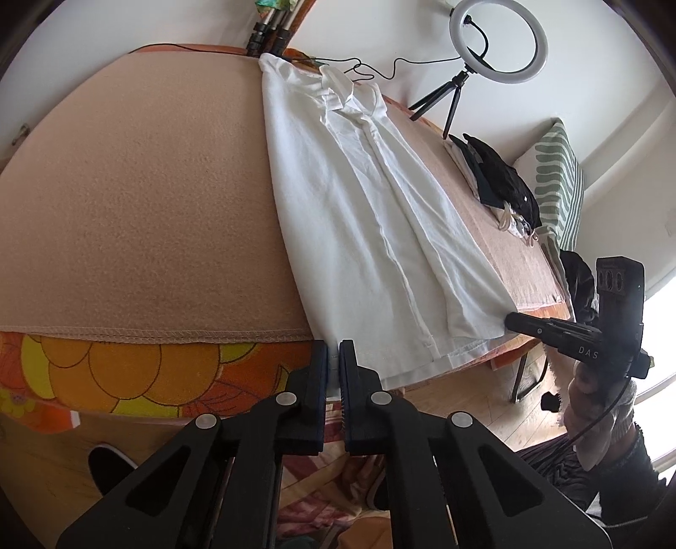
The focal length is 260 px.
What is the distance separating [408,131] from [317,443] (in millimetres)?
520

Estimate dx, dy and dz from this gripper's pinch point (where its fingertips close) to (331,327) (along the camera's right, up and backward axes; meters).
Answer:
(-0.001, 0.008, -0.017)

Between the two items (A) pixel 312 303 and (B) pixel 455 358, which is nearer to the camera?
(A) pixel 312 303

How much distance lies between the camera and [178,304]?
119mm

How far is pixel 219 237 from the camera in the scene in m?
0.149

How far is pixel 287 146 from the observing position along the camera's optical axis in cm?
21.2

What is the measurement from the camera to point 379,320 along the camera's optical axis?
0.167 meters

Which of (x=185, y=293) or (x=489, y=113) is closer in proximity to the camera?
(x=185, y=293)

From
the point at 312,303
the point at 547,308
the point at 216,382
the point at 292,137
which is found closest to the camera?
the point at 216,382

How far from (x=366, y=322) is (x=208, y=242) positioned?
111 mm

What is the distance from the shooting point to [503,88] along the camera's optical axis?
0.508 m

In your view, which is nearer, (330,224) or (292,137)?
(330,224)

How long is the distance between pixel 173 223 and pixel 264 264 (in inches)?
2.58

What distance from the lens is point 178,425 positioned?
9.3 cm

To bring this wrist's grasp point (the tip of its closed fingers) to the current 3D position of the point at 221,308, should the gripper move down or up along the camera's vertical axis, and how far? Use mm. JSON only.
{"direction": "up", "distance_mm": 20}

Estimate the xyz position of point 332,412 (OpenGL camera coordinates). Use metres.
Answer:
(-0.001, -0.070, -0.125)

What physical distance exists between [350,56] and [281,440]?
692mm

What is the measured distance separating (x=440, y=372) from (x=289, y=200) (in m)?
0.164

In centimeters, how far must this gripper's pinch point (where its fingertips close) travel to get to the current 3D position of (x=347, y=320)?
3.1

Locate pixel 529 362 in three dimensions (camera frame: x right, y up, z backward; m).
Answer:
(1.005, -0.424, -1.005)

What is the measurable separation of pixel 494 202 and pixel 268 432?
49.8 cm

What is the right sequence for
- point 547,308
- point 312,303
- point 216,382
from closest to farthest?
point 216,382, point 312,303, point 547,308

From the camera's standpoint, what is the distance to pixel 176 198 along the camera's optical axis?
5.77 inches

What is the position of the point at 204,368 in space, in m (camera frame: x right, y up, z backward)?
(-0.064, -0.044, -0.112)

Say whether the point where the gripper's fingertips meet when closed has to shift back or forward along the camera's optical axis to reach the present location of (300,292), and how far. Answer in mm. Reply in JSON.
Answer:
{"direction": "forward", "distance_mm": 24}

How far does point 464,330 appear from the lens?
0.614 feet

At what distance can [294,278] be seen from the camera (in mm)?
160
